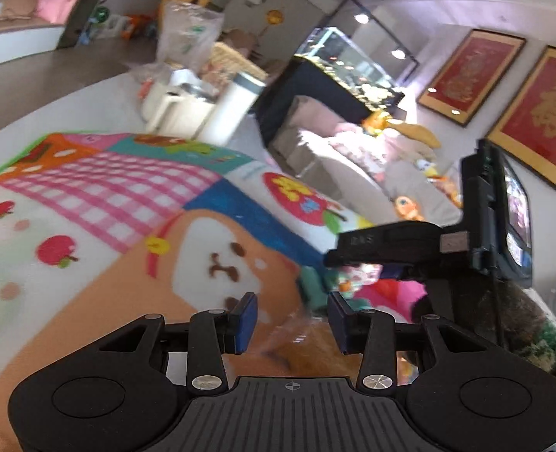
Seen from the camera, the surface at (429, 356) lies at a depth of 7cm.
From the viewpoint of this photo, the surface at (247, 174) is 39cm away.
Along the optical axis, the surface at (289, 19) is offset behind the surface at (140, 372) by 390cm.
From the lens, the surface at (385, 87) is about 230cm away.
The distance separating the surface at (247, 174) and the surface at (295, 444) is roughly 37cm.
